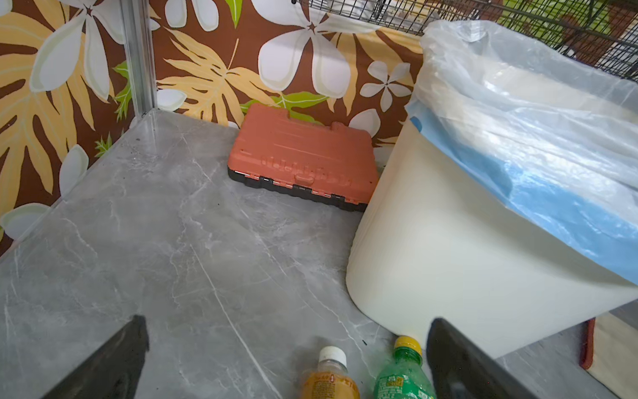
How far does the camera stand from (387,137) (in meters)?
0.64

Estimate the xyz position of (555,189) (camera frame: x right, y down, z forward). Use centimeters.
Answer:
(13.2, -0.6, 17.9)

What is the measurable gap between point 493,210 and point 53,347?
1.384 ft

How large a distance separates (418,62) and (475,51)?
0.20m

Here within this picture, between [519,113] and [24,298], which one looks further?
[24,298]

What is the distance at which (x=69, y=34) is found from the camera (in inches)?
13.83

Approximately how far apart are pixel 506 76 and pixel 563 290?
9.20 inches

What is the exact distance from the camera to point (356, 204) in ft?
1.65

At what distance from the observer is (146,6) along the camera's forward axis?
463mm

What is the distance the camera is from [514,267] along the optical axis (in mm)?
257

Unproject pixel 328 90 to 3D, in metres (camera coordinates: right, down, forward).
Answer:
(0.017, -0.208, 0.571)

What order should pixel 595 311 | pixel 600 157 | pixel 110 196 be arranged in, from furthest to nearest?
pixel 110 196 > pixel 595 311 > pixel 600 157

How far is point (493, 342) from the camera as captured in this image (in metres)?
0.33

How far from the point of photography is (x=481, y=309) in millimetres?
304

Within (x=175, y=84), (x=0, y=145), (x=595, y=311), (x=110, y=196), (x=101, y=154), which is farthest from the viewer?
(x=175, y=84)

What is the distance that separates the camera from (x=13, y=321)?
0.27m

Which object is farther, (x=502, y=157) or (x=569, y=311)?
(x=569, y=311)

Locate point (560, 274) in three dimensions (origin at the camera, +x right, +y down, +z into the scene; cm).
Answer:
(18.2, 5.2, 24.7)

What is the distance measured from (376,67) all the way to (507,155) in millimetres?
417

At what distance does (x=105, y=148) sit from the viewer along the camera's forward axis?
501mm

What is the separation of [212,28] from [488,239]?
529 millimetres

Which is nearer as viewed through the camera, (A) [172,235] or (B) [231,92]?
(A) [172,235]

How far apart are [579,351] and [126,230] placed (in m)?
0.66
